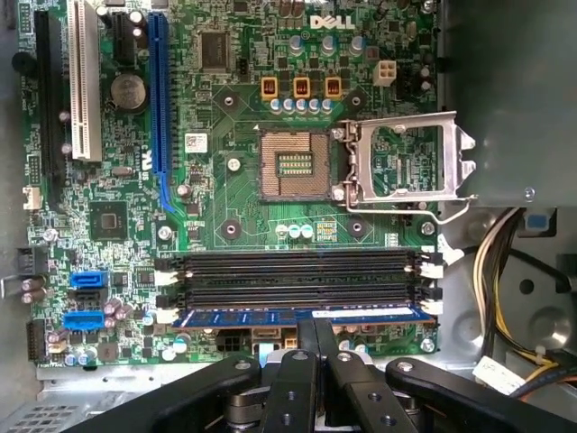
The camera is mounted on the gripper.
[INFO] estimated depth of the ram @ (235, 317) (cm): 19.7
[INFO] the processor socket @ (293, 165) camera distance (cm): 21.1
[INFO] closer to viewer pixel (233, 408) vs pixel (367, 221): pixel (233, 408)
[INFO] farther one between pixel (69, 70) and pixel (410, 388): pixel (69, 70)
[INFO] camera depth of pixel (389, 150) (cm): 21.3
[INFO] camera range to pixel (42, 378) (cm): 21.7
[INFO] dist the ram @ (235, 317) to pixel (233, 408) (cm): 9.7
[INFO] camera depth of pixel (140, 99) (cm): 20.2
